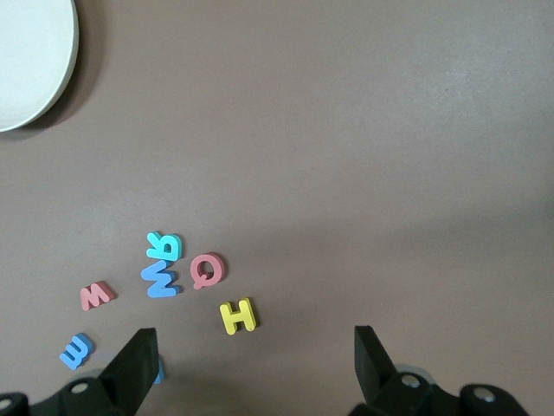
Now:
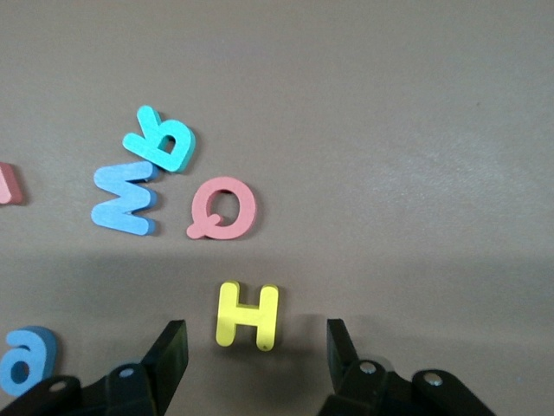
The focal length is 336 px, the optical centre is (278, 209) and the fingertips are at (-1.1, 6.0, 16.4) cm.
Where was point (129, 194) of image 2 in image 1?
[160, 278]
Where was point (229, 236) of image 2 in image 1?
[214, 282]
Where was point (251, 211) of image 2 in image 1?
[219, 267]
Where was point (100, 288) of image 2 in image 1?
[166, 326]
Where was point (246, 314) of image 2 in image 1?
[236, 316]
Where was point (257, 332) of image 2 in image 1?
[244, 323]
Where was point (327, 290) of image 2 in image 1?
[272, 291]
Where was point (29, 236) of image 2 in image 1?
[125, 312]
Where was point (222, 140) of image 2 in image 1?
[193, 236]
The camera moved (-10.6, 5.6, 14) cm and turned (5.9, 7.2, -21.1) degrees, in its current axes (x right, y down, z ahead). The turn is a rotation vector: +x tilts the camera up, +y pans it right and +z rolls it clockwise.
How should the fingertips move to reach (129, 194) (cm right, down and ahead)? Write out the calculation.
In image 1: (160, 278)
Lens distortion: small
Without the rotation = (160, 278) rotated by (-5.9, -7.2, 21.1) degrees = (83, 260)
Parallax in y = 260 - 194 = 66 px
Pixels from centre = 260 - 209 = 51 px
Depth = (focal length * move down - pixels from centre * move ahead) / parallax = (336 * 5.6 - 51 * 14) / 66 = (1881.6 - 714) / 66 = 1167.6 / 66 = 17.7 cm
Right of the camera = (x - centre x) * depth / focal length = (129 - 278) * 17.7 / 336 = -7.8 cm
Down from the camera = (y - centre y) * depth / focal length = (194 - 209) * 17.7 / 336 = -0.8 cm
From the fingertips = (right, down, depth) - fingertips = (-7.8, -0.8, 17.7) - (-1.1, 6.0, 16.4) = (-6.7, -6.8, 1.3) cm
Between the fingers? no
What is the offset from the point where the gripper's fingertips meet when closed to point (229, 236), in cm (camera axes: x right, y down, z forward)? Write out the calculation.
In image 1: (214, 282)
Lens distortion: small
Without the rotation = (214, 282) rotated by (-5.9, -7.2, 21.1) degrees = (137, 284)
Parallax in x = 137 - 229 = -92 px
Pixels from centre = 137 - 278 = -141 px
Depth = (focal length * move right - pixels from centre * move ahead) / parallax = (336 * (-10.6) - (-141) * 14) / (-92) = (-3561.6 - (-1974)) / (-92) = -1587.6 / (-92) = 17.3 cm
Right of the camera = (x - centre x) * depth / focal length = (229 - 278) * 17.3 / 336 = -2.5 cm
Down from the camera = (y - centre y) * depth / focal length = (236 - 209) * 17.3 / 336 = 1.4 cm
From the fingertips = (right, down, depth) - fingertips = (-2.5, 1.4, 17.3) - (-1.1, 6.0, 16.4) = (-1.4, -4.6, 0.9) cm
Between the fingers? no
